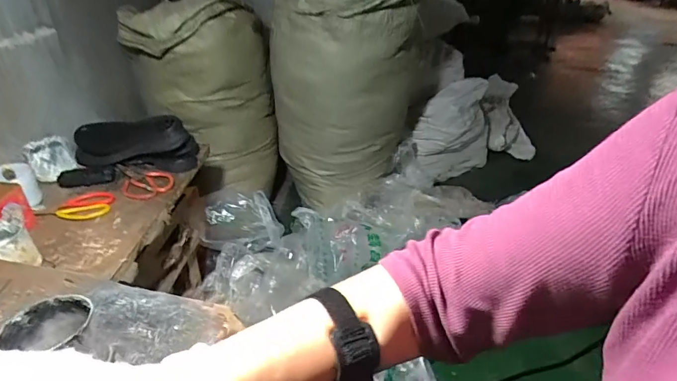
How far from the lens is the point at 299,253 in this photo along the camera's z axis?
1.321m

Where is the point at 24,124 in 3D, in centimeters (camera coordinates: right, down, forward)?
(-77.2, -16.3, 97.8)

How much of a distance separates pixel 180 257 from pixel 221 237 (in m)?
0.318

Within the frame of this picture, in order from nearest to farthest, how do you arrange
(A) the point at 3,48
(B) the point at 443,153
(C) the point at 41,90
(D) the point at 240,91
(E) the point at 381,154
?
(A) the point at 3,48, (C) the point at 41,90, (D) the point at 240,91, (E) the point at 381,154, (B) the point at 443,153

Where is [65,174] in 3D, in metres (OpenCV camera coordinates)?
(-0.655, -0.039, 0.955)

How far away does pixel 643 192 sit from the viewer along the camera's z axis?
0.199 meters

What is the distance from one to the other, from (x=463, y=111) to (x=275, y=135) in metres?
0.870

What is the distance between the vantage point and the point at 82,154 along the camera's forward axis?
1.048 m

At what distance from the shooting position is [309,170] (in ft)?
5.127

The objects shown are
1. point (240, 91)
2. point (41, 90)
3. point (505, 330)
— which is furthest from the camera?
point (240, 91)

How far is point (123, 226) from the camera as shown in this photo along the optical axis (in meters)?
0.817

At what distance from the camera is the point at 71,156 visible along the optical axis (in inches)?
38.81

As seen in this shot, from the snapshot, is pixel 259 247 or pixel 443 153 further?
pixel 443 153

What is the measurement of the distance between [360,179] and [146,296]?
1078mm

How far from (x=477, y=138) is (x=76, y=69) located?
1663 mm

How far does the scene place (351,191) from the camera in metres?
1.577

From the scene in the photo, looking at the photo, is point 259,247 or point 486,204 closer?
point 259,247

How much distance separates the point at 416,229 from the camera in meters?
1.420

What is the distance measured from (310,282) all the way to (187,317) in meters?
0.752

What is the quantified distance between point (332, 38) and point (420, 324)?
989mm

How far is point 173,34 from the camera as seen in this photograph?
3.768 feet

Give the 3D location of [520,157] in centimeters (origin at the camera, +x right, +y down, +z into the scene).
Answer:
(100.2, -17.9, 218.6)

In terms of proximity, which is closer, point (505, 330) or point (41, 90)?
point (505, 330)
